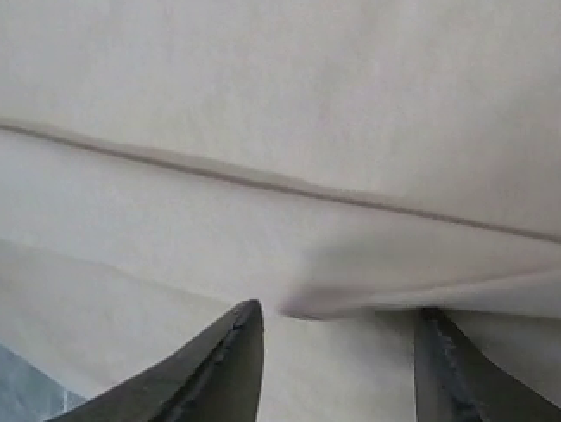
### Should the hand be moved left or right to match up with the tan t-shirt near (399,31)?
right

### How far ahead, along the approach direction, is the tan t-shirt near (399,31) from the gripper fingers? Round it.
4 centimetres

